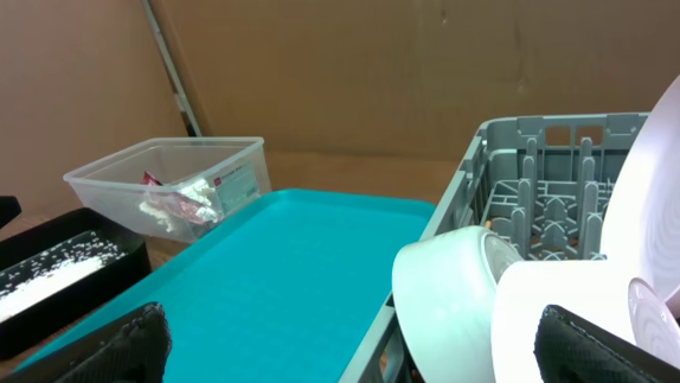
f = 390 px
lens-to-surface at (178, 11) distance	91.7 centimetres
range to the surface at (87, 240)	63.9 centimetres
real distance the surface at (138, 23) to the surface at (675, 139)	115.2 centimetres
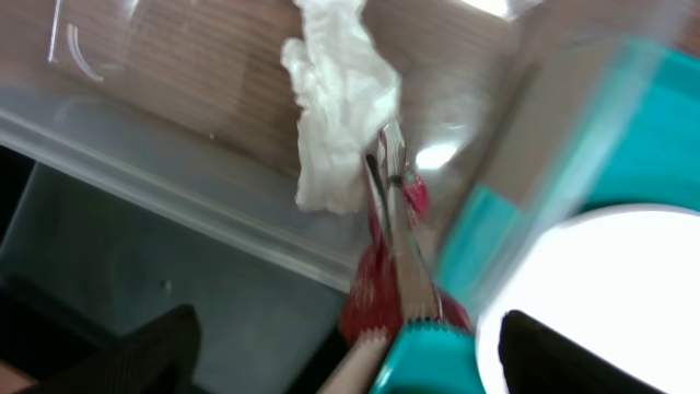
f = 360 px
lens-to-surface at (672, 208) distance	20.5 centimetres
range to the surface at (237, 360)	27.6 centimetres
real distance the surface at (237, 360) to the surface at (201, 206)	12.5 centimetres
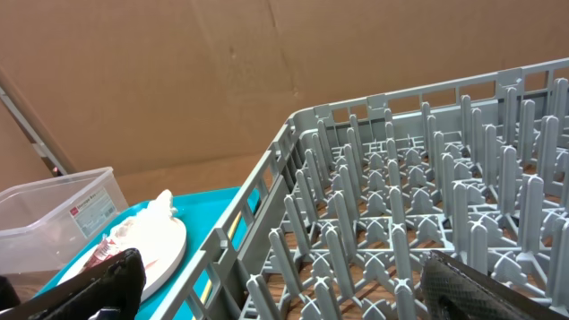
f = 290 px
lens-to-surface at (567, 163) distance	30.7 centimetres
range to the surface at (544, 233)	26.7 centimetres
real distance the surface at (567, 163) to the surface at (470, 214)	11.3 centimetres
